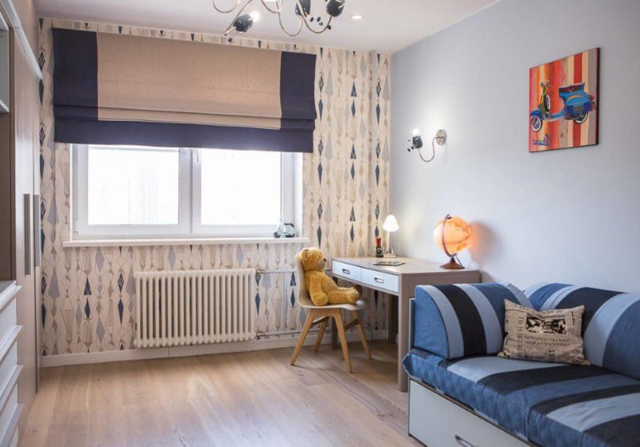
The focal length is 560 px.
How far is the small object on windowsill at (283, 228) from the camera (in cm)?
454.3
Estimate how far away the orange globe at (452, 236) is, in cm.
368.0
